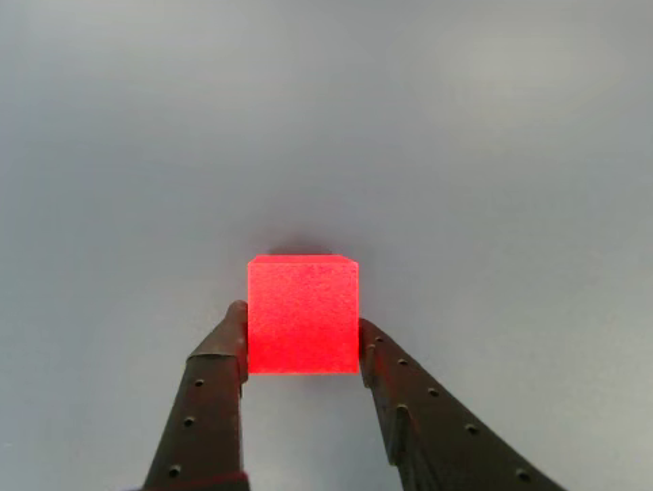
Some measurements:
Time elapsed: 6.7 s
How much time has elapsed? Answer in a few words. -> 6.7 s
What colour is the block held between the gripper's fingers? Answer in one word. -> Red
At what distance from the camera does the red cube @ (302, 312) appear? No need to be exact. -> roughly 12 cm
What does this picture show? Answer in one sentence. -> A gripper with two dark fingers is holding a red cube over a plain grey surface.
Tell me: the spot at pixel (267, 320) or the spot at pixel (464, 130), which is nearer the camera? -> the spot at pixel (267, 320)
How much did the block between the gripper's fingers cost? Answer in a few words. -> Can't tell from the photo.
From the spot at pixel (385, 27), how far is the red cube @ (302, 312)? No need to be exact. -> roughly 13 cm
